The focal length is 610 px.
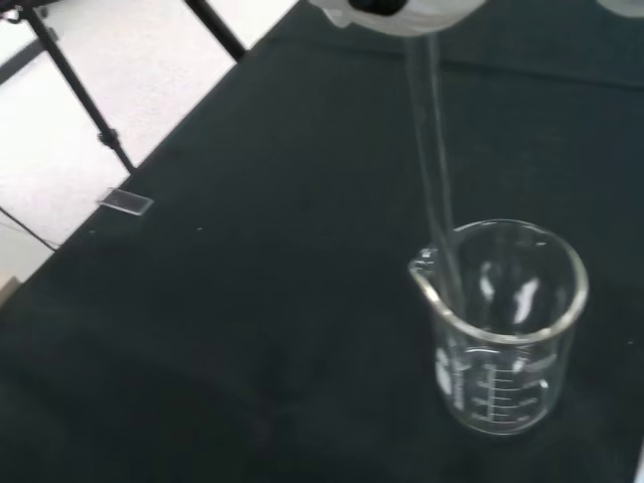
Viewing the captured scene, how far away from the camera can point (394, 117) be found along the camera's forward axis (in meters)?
0.511

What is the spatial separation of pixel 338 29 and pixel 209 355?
37.6 cm

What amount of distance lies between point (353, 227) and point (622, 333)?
0.596ft

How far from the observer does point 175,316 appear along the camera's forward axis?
0.411 m

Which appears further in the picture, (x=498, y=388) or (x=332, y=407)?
(x=332, y=407)

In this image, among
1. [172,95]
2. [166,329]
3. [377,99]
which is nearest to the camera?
[166,329]

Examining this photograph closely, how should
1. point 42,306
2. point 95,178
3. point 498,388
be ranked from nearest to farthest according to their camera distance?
point 498,388, point 42,306, point 95,178

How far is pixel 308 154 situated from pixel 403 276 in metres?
0.150

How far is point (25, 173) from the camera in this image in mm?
1773

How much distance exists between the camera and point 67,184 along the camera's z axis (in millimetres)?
1707

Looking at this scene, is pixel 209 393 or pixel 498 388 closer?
pixel 498 388

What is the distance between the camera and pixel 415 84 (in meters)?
0.528

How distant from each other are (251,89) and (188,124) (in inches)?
2.69

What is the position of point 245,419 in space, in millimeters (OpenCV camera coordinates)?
(-46, 101, 353)

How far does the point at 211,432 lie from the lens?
35.1cm

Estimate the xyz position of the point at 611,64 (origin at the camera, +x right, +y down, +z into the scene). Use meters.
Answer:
(0.234, -0.145, 0.507)

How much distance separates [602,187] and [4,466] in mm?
415

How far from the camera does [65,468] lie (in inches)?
13.85

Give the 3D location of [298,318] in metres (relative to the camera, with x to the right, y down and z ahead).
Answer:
(-0.017, 0.049, 0.393)

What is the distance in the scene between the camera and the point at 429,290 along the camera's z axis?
0.274 m

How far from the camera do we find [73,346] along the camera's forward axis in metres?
0.409

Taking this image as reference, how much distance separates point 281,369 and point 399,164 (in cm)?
19.0

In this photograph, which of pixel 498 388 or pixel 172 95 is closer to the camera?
pixel 498 388
